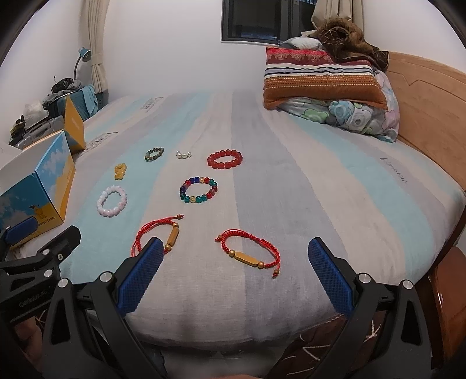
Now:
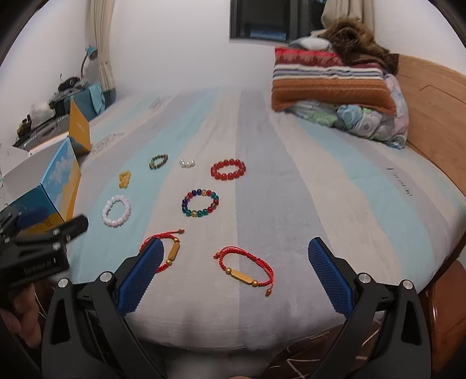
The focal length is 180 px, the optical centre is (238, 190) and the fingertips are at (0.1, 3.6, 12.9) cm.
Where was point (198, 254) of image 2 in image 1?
[198, 239]
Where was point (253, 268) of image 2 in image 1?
[258, 250]
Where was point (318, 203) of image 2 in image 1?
[317, 189]
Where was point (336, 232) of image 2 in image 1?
[338, 216]
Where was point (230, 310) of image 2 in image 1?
[236, 295]
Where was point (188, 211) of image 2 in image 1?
[186, 197]
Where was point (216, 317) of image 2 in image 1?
[221, 305]
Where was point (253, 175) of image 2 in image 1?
[250, 164]
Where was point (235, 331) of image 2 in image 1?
[242, 320]
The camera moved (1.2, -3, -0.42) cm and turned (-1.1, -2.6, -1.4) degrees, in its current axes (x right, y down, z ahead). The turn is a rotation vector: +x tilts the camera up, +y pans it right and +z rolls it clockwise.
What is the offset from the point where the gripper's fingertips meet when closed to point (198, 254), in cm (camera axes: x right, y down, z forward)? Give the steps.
Same point in image 1: (198, 239)
Lens distortion: too large to triangulate
Estimated depth ≈ 23.3 cm
Right of the camera ≈ -5.5 cm
Down from the camera ≈ 8.9 cm
From the fingertips = (right, down, depth) − fingertips = (-5.5, 8.9, 23.3) − (0.1, 3.6, 12.9) = (-5.6, 5.3, 10.4) cm
Between the fingers? no
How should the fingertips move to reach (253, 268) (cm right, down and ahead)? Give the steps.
Same point in image 1: (258, 250)
Lens distortion: too large to triangulate
Estimated depth ≈ 22.1 cm
Right of the camera ≈ 2.1 cm
Down from the camera ≈ 10.3 cm
From the fingertips = (right, down, depth) − fingertips = (2.1, 10.3, 22.1) − (0.1, 3.6, 12.9) = (2.0, 6.7, 9.2) cm
Between the fingers? no
